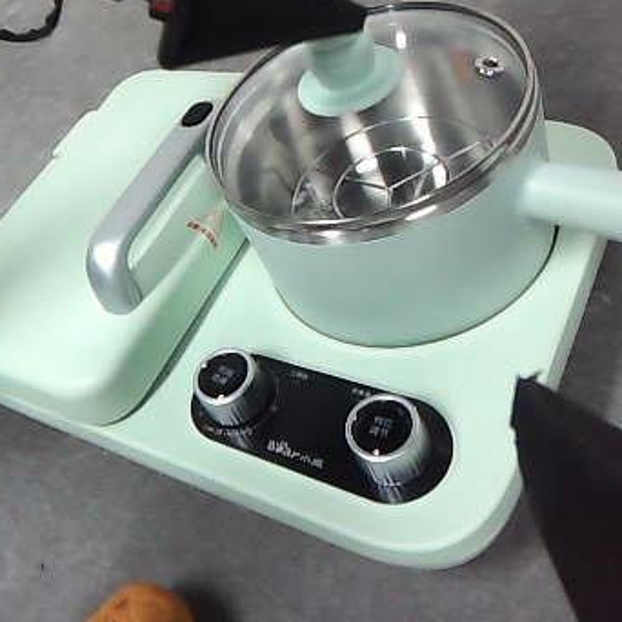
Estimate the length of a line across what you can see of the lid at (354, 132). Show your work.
Actual size ≈ 14.9 cm
Edge pixels: (225, 189), (528, 58)
Size in the image = √((528 − 225)² + (189 − 58)²) = 330 px
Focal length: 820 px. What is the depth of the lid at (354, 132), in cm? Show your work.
Depth = focal length × actual size ÷ size in the image = 820 × 14.9 ÷ 330 = 37.0 cm
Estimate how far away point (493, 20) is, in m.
0.382
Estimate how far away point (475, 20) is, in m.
0.390
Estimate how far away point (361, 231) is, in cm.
34.5
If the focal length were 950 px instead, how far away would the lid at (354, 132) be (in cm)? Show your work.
Depth = focal length × actual size ÷ size in the image = 950 × 14.9 ÷ 330 = 42.9 cm
